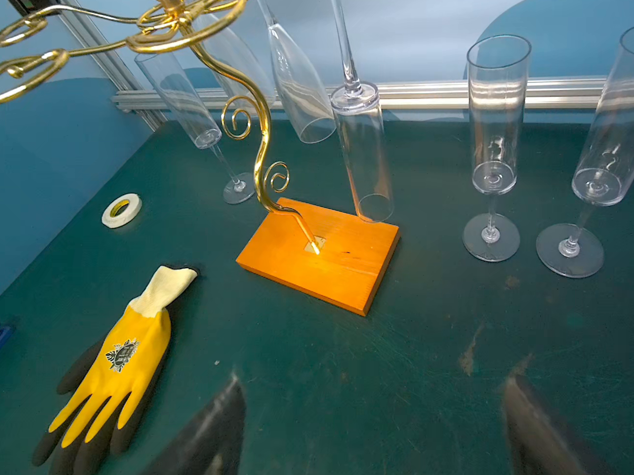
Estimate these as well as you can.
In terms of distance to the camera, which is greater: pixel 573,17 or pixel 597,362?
pixel 573,17
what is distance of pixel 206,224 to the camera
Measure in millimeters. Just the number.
611
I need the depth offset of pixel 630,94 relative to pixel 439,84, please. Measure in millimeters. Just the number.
-295
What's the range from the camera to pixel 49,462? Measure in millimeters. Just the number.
458
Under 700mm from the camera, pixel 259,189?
Yes.
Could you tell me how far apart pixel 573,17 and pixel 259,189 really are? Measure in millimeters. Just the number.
451
